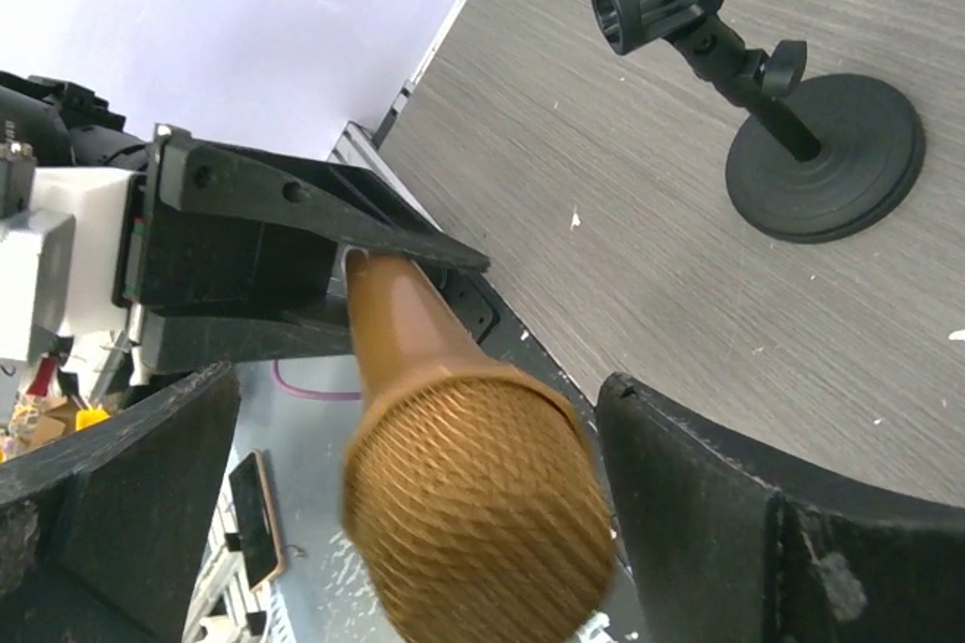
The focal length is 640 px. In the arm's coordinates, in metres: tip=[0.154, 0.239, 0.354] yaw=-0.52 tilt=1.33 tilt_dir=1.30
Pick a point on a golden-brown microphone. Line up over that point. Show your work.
Golden-brown microphone: pixel (475, 507)
Spot straight below the gripper: (832, 465)
Error right in the image ≈ 0.043 m, after correcting for the viewing angle (in raw pixels, the point is left of the landing spot)
Error up in the image ≈ -0.032 m
Image right, in the arm's axes = (cos(yaw), sin(yaw)) = (cos(-0.52), sin(-0.52)) = (0.868, -0.497)
Image up, in the arm's axes = (-sin(yaw), cos(yaw)) = (0.497, 0.868)
Move = error right × image right + error up × image up = 0.043 × (0.868, -0.497) + (-0.032) × (0.497, 0.868) = (0.021, -0.049) m
Goal = tip + move = (0.154, 0.239) + (0.021, -0.049) = (0.175, 0.190) m
Distance to move = √(0.021² + (-0.049)²) = 0.053 m
Already lined up (within 0.02 m)? 0.053 ≥ 0.02, so no
